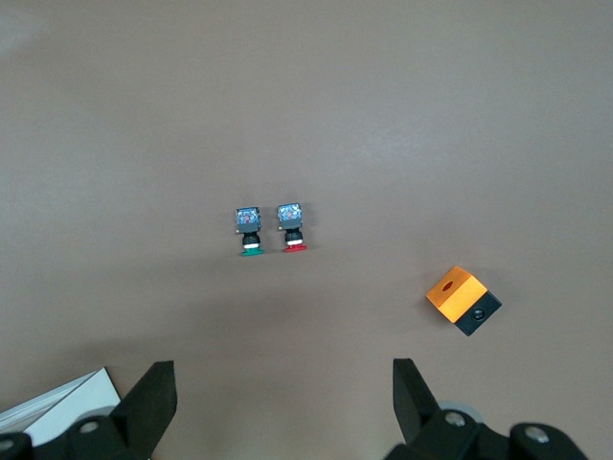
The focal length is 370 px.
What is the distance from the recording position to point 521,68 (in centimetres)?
57.8

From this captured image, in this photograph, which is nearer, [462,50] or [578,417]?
[462,50]

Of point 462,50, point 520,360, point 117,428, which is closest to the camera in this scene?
point 117,428

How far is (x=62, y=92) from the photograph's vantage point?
2.039 feet

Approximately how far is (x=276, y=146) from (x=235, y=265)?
0.21 m

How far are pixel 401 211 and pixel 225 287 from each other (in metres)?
0.33

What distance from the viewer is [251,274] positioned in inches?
25.23

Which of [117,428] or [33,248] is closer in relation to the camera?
[117,428]

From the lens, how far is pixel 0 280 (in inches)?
26.20

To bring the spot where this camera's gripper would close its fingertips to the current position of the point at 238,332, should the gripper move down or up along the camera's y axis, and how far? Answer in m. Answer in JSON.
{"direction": "down", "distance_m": 0.118}

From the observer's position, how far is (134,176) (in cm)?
63.2

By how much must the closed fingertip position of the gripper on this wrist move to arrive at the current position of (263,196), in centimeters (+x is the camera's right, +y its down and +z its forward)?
(-6.4, -11.8, 46.1)

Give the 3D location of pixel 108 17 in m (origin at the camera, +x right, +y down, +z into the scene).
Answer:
(-0.328, -0.351, 0.602)

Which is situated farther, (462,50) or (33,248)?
(33,248)

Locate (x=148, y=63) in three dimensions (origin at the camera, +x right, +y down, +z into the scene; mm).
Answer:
(-264, -277, 608)

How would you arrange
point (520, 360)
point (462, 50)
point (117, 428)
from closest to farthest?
point (117, 428) < point (462, 50) < point (520, 360)

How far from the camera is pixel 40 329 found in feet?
2.20

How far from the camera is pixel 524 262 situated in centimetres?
61.4

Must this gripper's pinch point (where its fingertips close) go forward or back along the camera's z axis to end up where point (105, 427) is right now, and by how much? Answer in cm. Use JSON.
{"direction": "back", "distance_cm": 6.0}

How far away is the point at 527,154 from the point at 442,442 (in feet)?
2.03

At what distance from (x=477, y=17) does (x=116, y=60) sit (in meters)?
0.59

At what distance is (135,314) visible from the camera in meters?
0.66

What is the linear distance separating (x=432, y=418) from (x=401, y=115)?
1.829ft

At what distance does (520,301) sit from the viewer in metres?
0.62

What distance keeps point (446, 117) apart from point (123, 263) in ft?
1.98

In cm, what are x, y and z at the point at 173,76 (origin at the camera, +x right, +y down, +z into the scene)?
(-22.2, -25.7, 60.8)

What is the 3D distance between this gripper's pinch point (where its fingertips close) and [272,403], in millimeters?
566
